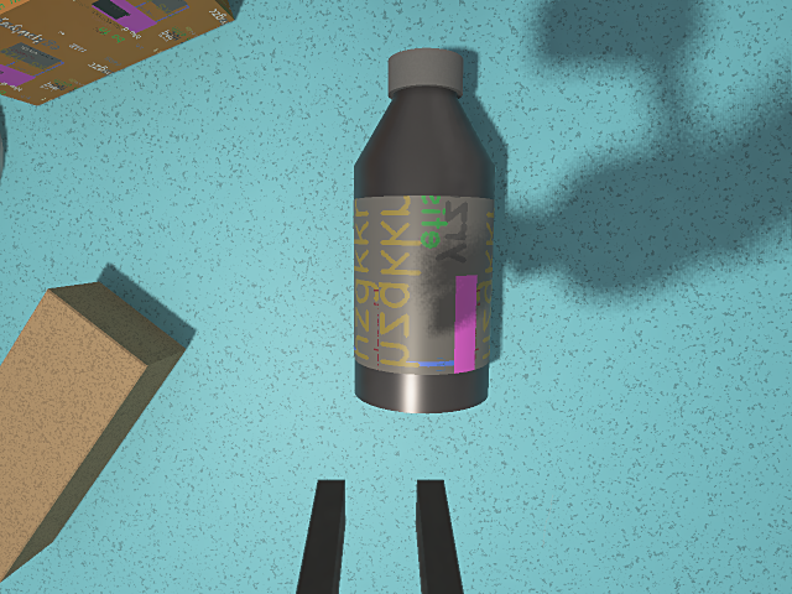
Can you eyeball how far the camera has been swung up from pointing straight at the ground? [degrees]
10

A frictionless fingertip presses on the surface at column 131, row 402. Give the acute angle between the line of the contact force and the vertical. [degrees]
90

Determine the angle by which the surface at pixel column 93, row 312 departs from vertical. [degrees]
0

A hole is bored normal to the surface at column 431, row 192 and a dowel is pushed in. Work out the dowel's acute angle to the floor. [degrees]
81

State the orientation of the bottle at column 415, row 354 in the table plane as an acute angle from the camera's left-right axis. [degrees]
90

